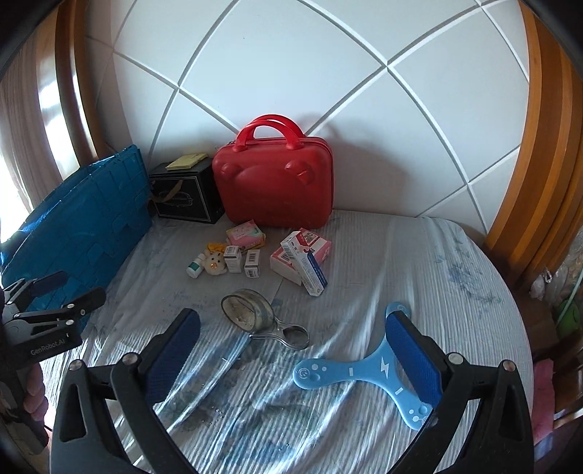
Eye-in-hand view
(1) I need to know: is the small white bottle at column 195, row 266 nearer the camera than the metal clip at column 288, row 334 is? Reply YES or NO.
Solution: NO
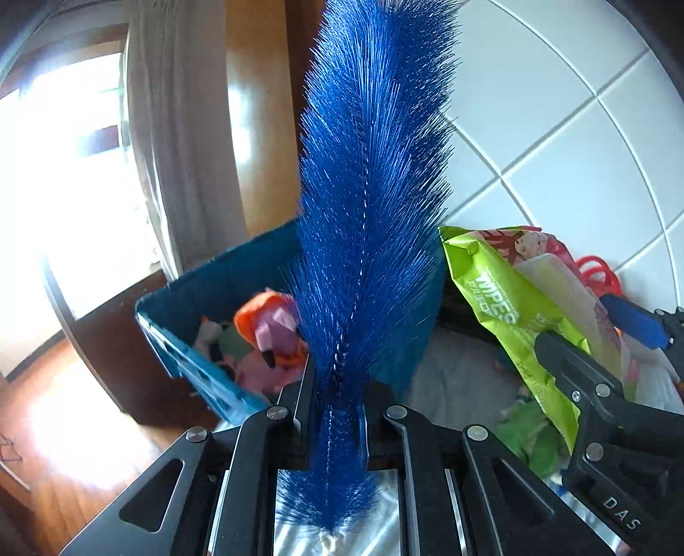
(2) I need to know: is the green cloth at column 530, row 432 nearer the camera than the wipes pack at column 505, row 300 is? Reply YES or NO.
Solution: NO
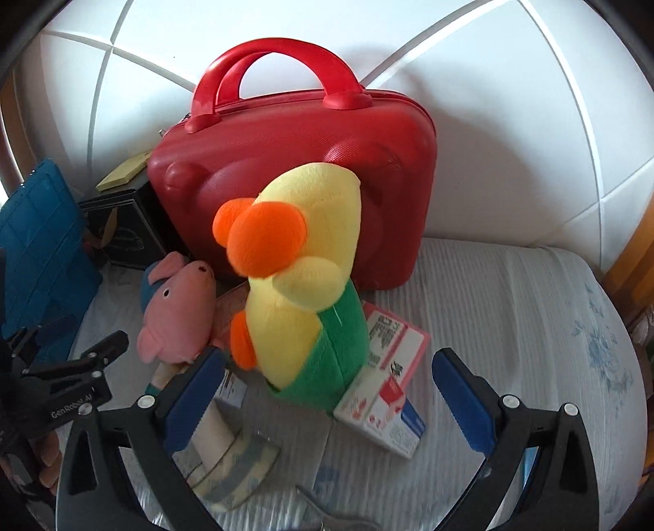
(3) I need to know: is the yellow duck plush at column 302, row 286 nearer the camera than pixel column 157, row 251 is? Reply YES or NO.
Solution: YES
